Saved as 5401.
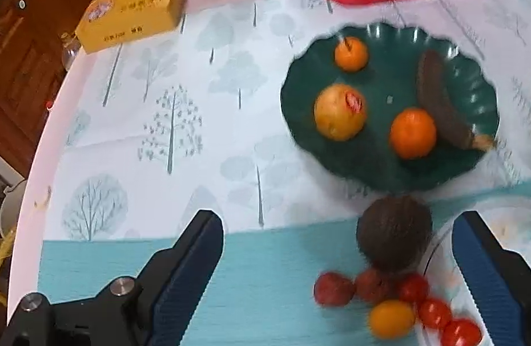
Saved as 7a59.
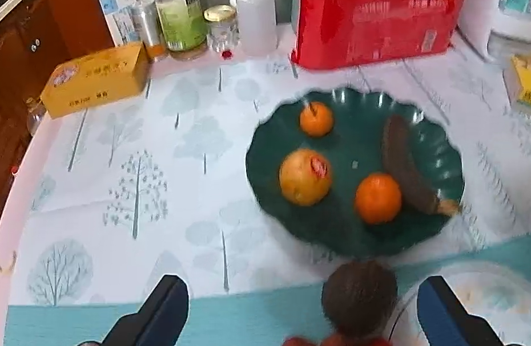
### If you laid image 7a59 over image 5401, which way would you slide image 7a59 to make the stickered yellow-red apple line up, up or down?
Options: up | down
up

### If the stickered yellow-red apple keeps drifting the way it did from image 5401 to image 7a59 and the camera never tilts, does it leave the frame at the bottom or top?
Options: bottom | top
bottom

